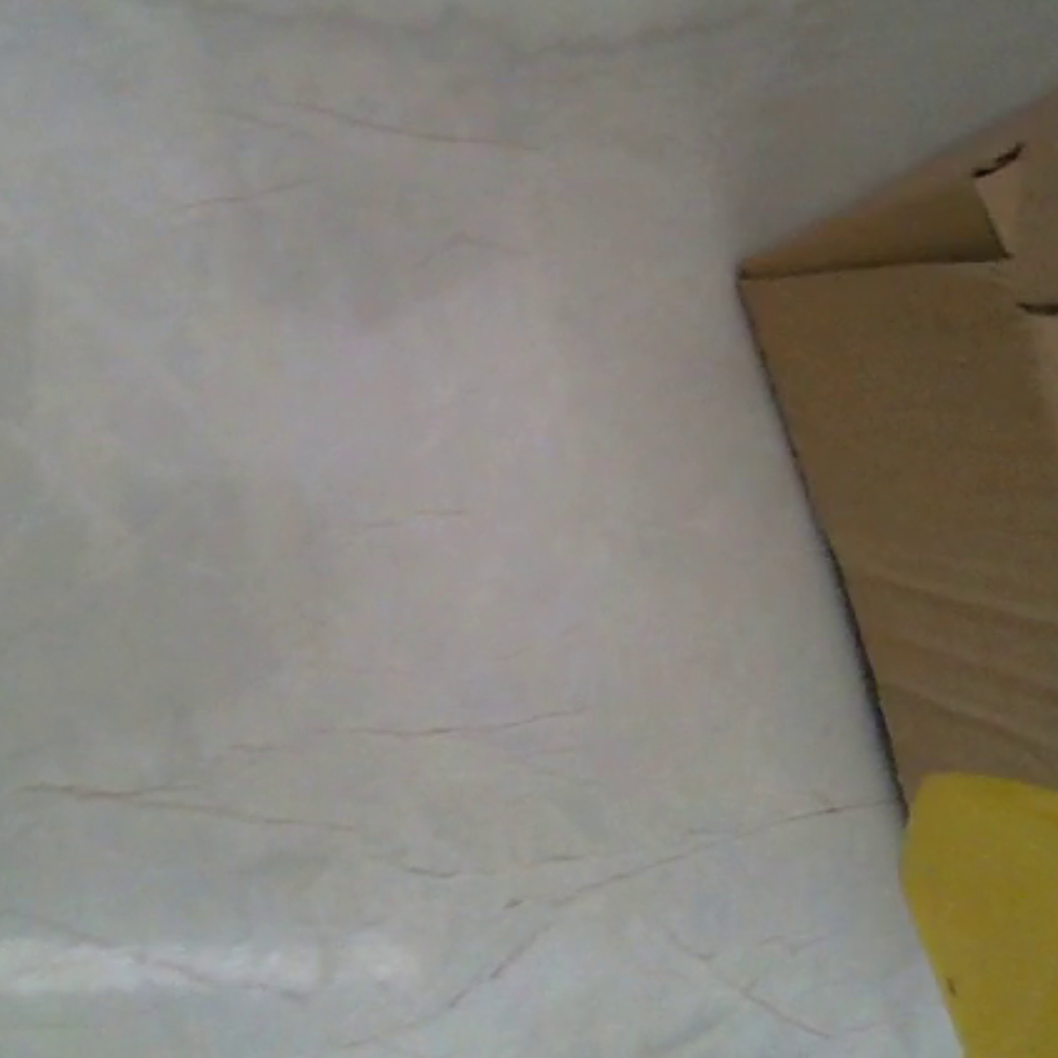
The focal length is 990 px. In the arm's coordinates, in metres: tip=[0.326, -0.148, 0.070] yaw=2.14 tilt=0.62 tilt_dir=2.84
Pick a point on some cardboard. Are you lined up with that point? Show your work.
Cardboard: pixel (991, 338)
Spot straight below the gripper: (231, 690)
Gap right in the image ≈ 0.091 m
Gap up in the image ≈ 0.048 m
Image right, in the arm's axes = (cos(yaw), sin(yaw)) = (cos(2.14), sin(2.14)) = (-0.539, 0.842)
Image up, in the arm's axes = (-sin(yaw), cos(yaw)) = (-0.842, -0.539)
Move = gap right * image right + gap up * image up = 0.091 * (-0.539, 0.842) + 0.048 * (-0.842, -0.539) = (-0.089, 0.051) m
Goal = tip + move = (0.326, -0.148) + (-0.089, 0.051) = (0.237, -0.097) m
Length of the move = sqrt((-0.089)^2 + 0.051^2) = 0.103 m
Lined up (within 0.02 m)? 0.103 >= 0.02, so no
